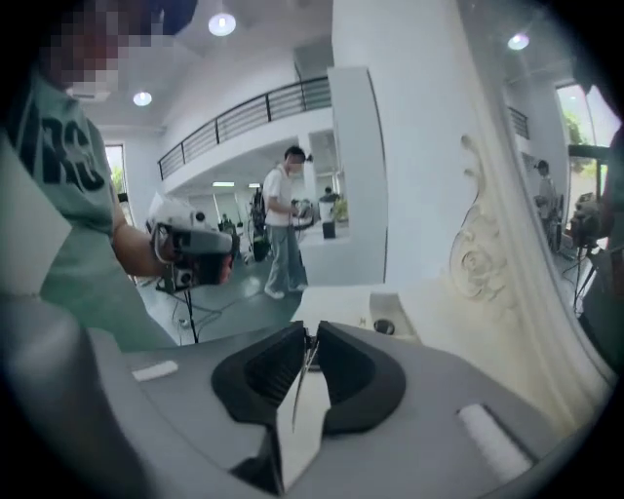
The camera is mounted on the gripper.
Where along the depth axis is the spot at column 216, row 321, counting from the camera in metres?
approx. 1.40 m
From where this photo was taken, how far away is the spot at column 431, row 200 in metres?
approx. 0.34 m
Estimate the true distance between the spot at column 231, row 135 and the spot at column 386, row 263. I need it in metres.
approx. 3.94 m
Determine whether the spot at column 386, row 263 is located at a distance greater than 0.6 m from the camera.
yes
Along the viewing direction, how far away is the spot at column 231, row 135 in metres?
approx. 2.62 m
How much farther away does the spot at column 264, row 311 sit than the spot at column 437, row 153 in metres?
approx. 1.28 m
